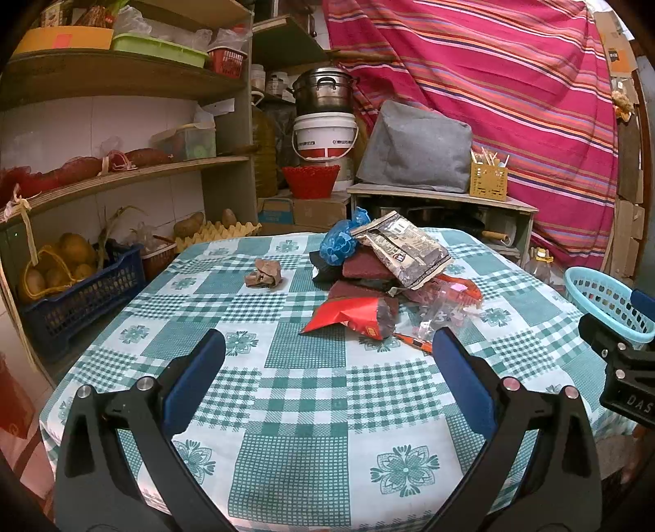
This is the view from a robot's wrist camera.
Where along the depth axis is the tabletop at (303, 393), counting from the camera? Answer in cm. 19.8 centimeters
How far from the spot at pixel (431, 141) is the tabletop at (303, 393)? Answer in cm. 96.8 centimeters
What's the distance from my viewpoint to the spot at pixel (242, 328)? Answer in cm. 28.7 centimeters
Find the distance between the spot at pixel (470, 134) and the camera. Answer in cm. 79.0 centimeters
